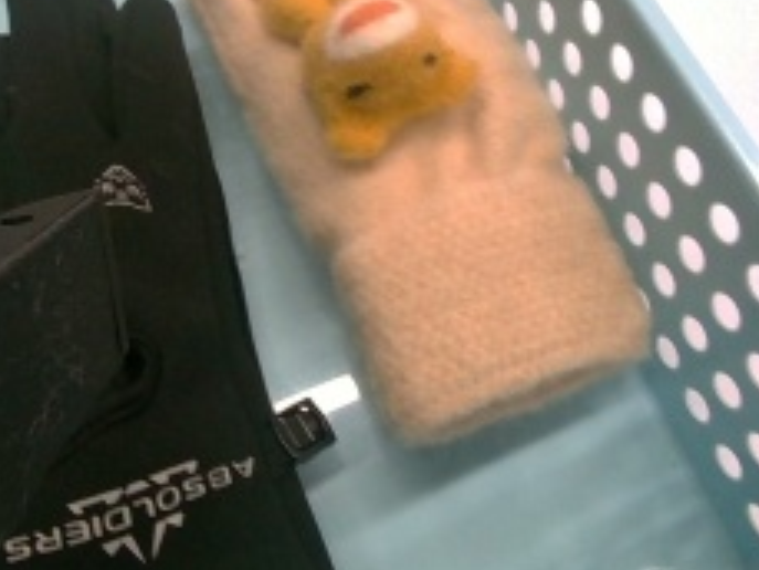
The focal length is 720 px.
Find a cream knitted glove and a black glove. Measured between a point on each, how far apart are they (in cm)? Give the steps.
Cream knitted glove: at (455, 227), depth ≈ 17.3 cm
Black glove: at (167, 538), depth ≈ 15.3 cm
Difference across the image ≈ 9.2 cm
Depth difference = 17.3 - 15.3 = 2.0 cm
Straight-line distance = sqrt(difference across the image^2 + depth difference^2) = sqrt(9.2^2 + 2.0^2) = 9.4 cm
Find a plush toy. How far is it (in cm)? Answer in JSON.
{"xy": [386, 74], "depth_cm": 17.2}
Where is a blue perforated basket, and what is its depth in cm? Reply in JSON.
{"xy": [697, 505], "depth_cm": 19.0}
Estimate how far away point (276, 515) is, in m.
0.16
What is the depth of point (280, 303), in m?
0.21
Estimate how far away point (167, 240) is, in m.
0.18
